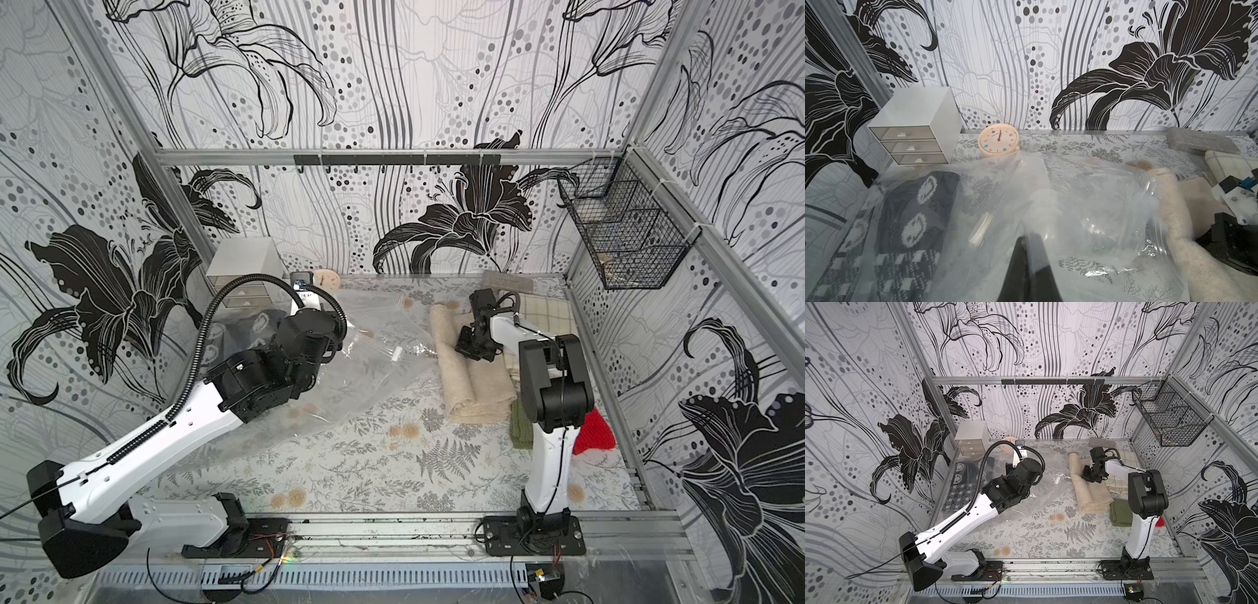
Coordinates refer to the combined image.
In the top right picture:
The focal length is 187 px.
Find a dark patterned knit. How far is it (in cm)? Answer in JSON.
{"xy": [913, 214], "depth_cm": 41.3}
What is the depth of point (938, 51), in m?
0.503
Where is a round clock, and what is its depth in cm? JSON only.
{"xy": [999, 142], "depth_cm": 56.2}
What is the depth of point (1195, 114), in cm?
59.7
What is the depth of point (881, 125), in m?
0.456
